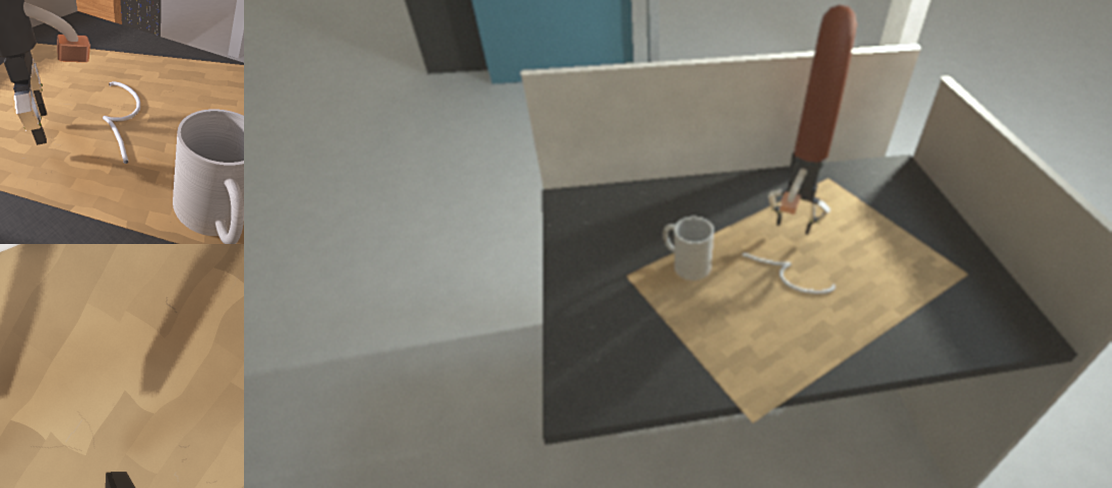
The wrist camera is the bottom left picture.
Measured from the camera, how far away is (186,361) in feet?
0.467

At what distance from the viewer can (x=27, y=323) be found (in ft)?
0.402

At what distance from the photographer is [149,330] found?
5.37 inches

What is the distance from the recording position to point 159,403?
0.142 m

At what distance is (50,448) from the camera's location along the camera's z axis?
0.131 m

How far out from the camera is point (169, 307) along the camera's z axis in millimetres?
138

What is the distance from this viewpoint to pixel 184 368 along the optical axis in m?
0.143
